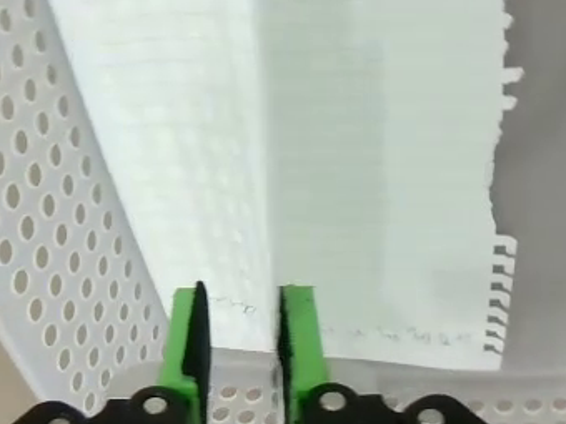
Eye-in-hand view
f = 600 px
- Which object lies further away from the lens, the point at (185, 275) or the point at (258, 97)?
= point at (185, 275)
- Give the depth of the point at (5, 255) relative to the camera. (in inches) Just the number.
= 6.7
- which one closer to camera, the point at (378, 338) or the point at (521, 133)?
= point at (521, 133)
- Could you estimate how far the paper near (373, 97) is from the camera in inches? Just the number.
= 7.0
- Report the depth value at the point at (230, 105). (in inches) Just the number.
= 7.5
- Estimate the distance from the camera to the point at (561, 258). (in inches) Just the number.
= 7.7
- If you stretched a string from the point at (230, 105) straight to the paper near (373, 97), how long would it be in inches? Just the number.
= 1.8
